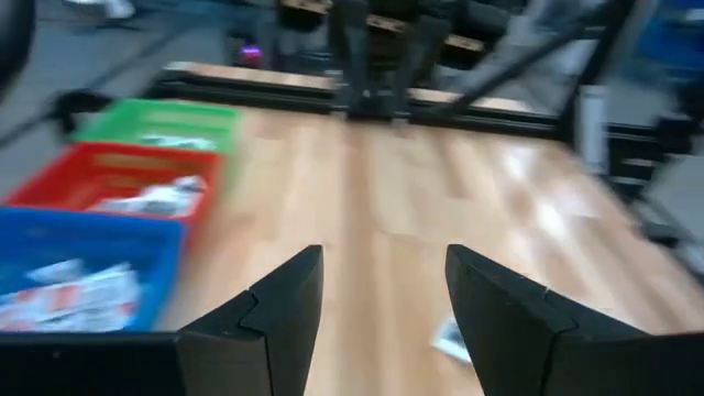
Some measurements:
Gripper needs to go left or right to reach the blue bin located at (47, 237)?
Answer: left
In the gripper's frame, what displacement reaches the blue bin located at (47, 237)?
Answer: left by 27.1 centimeters, down by 7.5 centimeters, forward by 17.3 centimeters
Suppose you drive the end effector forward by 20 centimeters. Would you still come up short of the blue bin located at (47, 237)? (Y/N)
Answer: N
